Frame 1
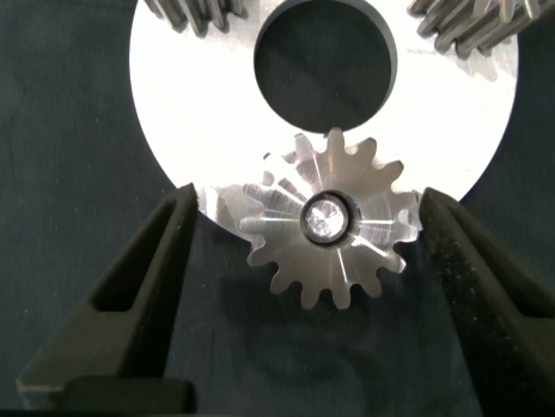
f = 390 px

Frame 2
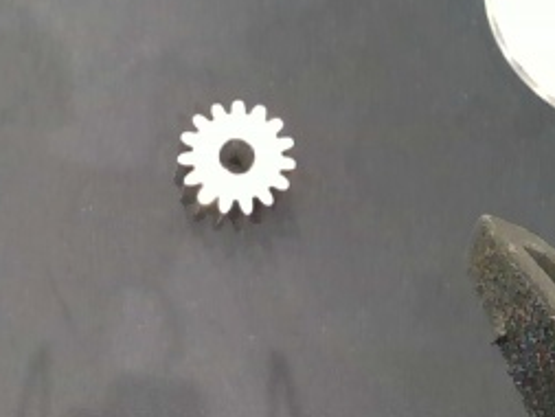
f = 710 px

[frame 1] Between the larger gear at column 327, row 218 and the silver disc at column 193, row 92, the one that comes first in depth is the larger gear.
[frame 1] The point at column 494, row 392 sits 8.1 centimeters from the camera.
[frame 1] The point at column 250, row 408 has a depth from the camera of 14.9 centimeters.
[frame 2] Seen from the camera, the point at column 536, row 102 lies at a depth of 38.1 centimeters.
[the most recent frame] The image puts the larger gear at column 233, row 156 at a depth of 33.0 centimeters.
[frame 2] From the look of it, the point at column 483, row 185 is 36.6 centimeters from the camera.
